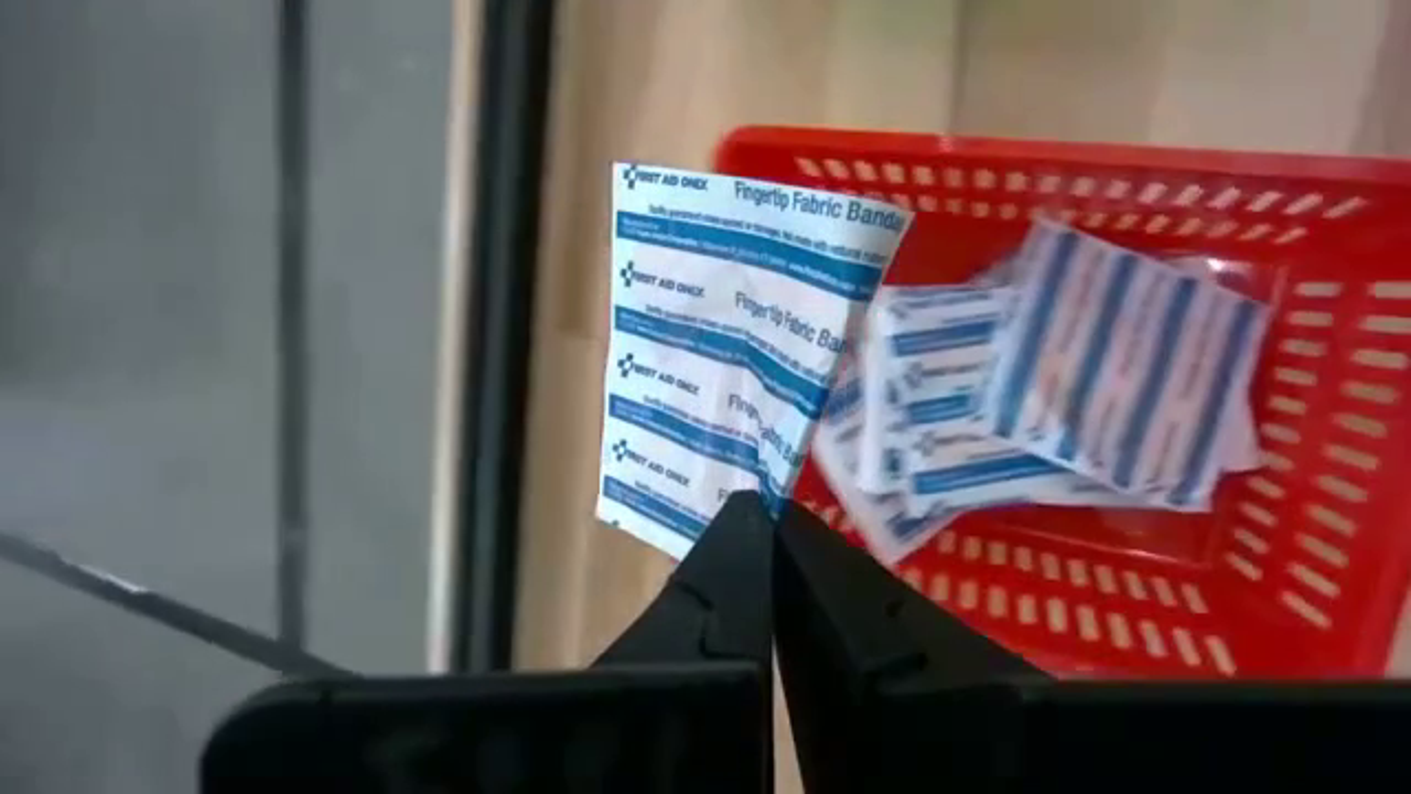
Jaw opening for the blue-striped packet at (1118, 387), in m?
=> 0.06 metres
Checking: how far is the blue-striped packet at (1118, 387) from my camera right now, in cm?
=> 17 centimetres
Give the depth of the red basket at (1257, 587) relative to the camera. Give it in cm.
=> 17 centimetres
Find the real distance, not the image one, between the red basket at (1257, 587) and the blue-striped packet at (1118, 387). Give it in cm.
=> 6 centimetres
